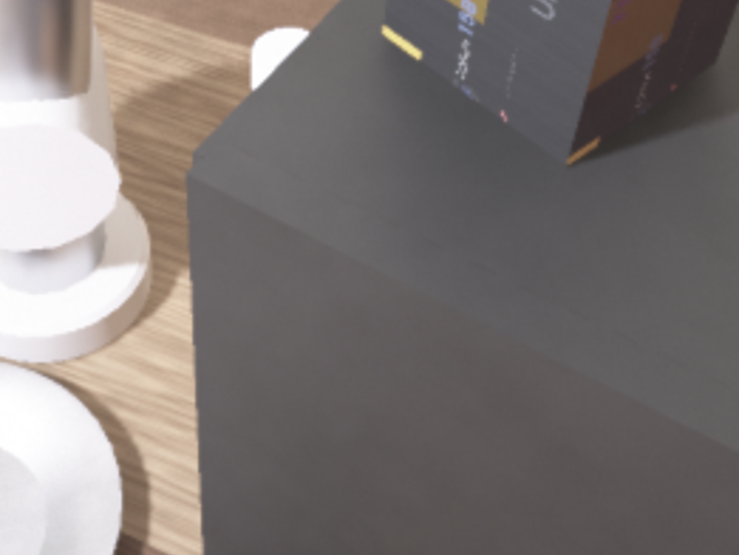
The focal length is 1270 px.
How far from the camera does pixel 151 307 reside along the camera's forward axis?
0.789m

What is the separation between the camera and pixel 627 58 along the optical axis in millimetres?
357

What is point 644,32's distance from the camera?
0.354m

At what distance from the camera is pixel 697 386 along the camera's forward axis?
0.331 metres

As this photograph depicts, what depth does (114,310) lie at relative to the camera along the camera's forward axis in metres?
0.748

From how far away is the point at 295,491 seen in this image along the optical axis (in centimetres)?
46.1

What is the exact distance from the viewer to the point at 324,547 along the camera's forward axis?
0.479 meters
